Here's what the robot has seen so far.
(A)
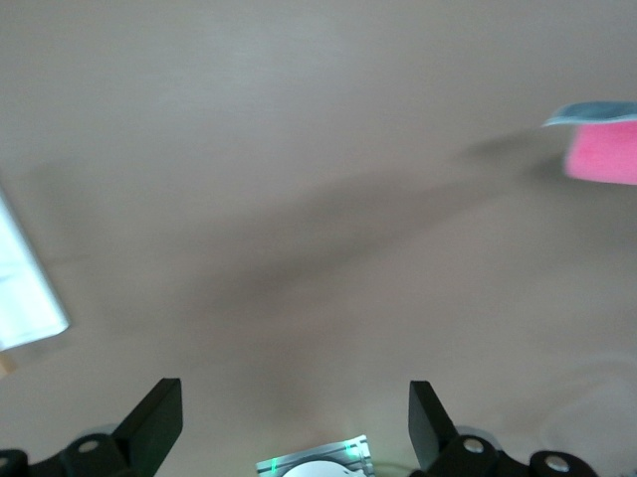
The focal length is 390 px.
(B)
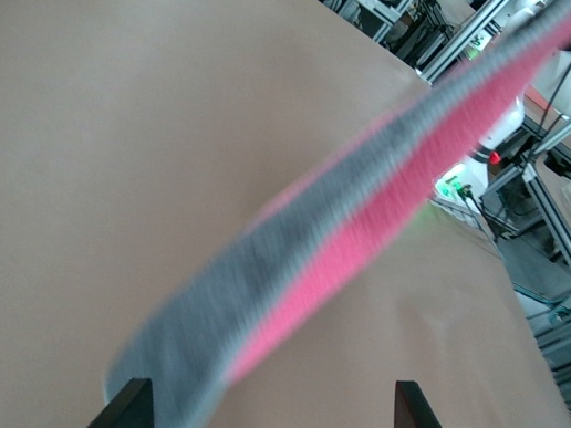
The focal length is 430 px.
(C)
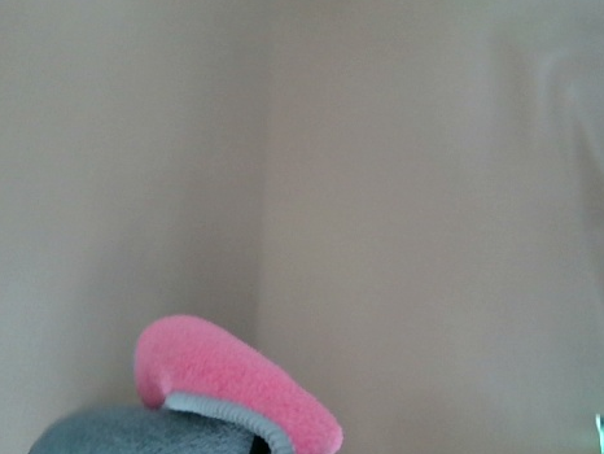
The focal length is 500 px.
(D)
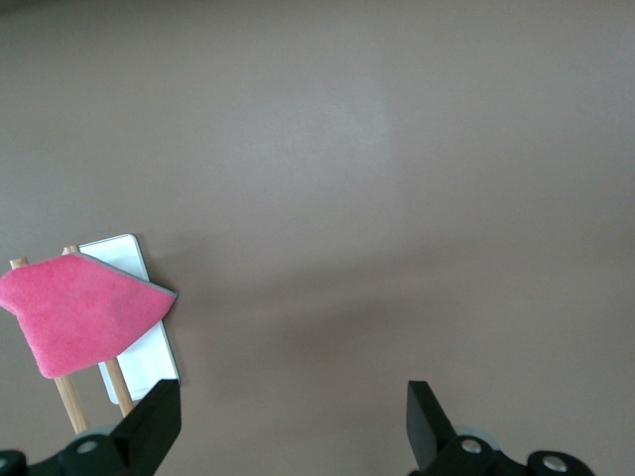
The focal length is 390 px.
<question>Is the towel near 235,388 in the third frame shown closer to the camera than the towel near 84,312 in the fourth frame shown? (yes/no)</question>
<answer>yes</answer>
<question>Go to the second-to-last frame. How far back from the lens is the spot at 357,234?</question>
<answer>about 0.521 metres</answer>
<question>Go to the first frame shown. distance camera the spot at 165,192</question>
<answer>about 0.512 metres</answer>
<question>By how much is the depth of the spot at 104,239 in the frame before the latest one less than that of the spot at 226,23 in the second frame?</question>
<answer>0.526 metres</answer>
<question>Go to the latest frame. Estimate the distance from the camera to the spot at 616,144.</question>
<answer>about 0.526 metres</answer>
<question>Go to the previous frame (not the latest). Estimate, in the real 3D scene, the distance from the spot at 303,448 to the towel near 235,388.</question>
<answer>about 0.029 metres</answer>
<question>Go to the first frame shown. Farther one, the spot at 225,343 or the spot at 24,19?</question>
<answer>the spot at 225,343</answer>
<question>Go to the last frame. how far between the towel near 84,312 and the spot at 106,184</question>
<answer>about 0.188 metres</answer>
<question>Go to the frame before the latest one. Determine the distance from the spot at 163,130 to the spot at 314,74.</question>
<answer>about 0.186 metres</answer>
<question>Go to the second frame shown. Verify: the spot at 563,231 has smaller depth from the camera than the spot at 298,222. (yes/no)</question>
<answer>no</answer>
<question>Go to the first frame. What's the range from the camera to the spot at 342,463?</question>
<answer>about 0.699 metres</answer>
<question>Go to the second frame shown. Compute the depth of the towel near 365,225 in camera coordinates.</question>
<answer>about 0.198 metres</answer>
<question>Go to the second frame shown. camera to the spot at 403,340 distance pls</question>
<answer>about 0.624 metres</answer>
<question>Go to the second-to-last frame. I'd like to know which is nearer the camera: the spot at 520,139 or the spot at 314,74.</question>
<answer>the spot at 314,74</answer>
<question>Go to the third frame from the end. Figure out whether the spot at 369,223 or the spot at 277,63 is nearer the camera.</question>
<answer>the spot at 369,223</answer>
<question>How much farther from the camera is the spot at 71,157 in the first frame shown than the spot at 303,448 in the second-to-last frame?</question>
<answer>0.350 metres</answer>
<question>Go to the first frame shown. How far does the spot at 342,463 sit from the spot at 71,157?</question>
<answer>about 0.659 metres</answer>
